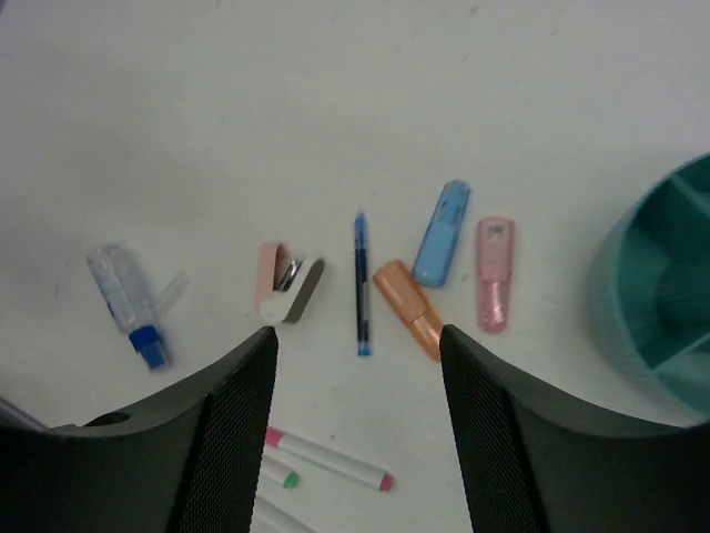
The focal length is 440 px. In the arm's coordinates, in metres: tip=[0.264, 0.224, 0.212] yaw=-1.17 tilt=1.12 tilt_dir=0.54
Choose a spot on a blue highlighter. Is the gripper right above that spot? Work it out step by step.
Blue highlighter: pixel (433, 263)
Where the gripper would land: (432, 351)
Offset right in the image ≈ 0.004 m
Offset up in the image ≈ 0.065 m
Image right, in the arm's axes = (cos(yaw), sin(yaw)) = (cos(-1.17), sin(-1.17)) = (0.390, -0.921)
Image up, in the arm's axes = (-sin(yaw), cos(yaw)) = (0.921, 0.390)
Move = offset right × image right + offset up × image up = 0.004 × (0.390, -0.921) + 0.065 × (0.921, 0.390) = (0.061, 0.022) m
Goal = tip + move = (0.264, 0.224) + (0.061, 0.022) = (0.325, 0.246) m
Length of the move = √(0.061² + 0.022²) = 0.065 m
Lined up (within 0.02 m)? 0.065 ≥ 0.02, so no
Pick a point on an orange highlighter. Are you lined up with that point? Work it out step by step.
Orange highlighter: pixel (393, 278)
Where the gripper would land: (432, 351)
Offset right in the image ≈ -0.026 m
Offset up in the image ≈ 0.056 m
Image right, in the arm's axes = (cos(yaw), sin(yaw)) = (cos(-1.17), sin(-1.17)) = (0.390, -0.921)
Image up, in the arm's axes = (-sin(yaw), cos(yaw)) = (0.921, 0.390)
Move = offset right × image right + offset up × image up = -0.026 × (0.390, -0.921) + 0.056 × (0.921, 0.390) = (0.041, 0.046) m
Goal = tip + move = (0.264, 0.224) + (0.041, 0.046) = (0.305, 0.270) m
Length of the move = √(0.041² + 0.046²) = 0.062 m
Lined up (within 0.02 m)? 0.062 ≥ 0.02, so no
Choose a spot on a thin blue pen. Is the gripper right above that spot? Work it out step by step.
Thin blue pen: pixel (361, 224)
Where the gripper would land: (432, 351)
Offset right in the image ≈ -0.055 m
Offset up in the image ≈ 0.104 m
Image right, in the arm's axes = (cos(yaw), sin(yaw)) = (cos(-1.17), sin(-1.17)) = (0.390, -0.921)
Image up, in the arm's axes = (-sin(yaw), cos(yaw)) = (0.921, 0.390)
Move = offset right × image right + offset up × image up = -0.055 × (0.390, -0.921) + 0.104 × (0.921, 0.390) = (0.074, 0.091) m
Goal = tip + move = (0.264, 0.224) + (0.074, 0.091) = (0.338, 0.315) m
Length of the move = √(0.074² + 0.091²) = 0.117 m
Lined up (within 0.02 m)? 0.117 ≥ 0.02, so no
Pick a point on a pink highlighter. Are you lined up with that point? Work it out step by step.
Pink highlighter: pixel (496, 230)
Where the gripper would land: (432, 351)
Offset right in the image ≈ 0.052 m
Offset up in the image ≈ 0.087 m
Image right, in the arm's axes = (cos(yaw), sin(yaw)) = (cos(-1.17), sin(-1.17)) = (0.390, -0.921)
Image up, in the arm's axes = (-sin(yaw), cos(yaw)) = (0.921, 0.390)
Move = offset right × image right + offset up × image up = 0.052 × (0.390, -0.921) + 0.087 × (0.921, 0.390) = (0.100, -0.014) m
Goal = tip + move = (0.264, 0.224) + (0.100, -0.014) = (0.364, 0.210) m
Length of the move = √(0.100² + (-0.014)²) = 0.101 m
Lined up (within 0.02 m)? 0.101 ≥ 0.02, so no
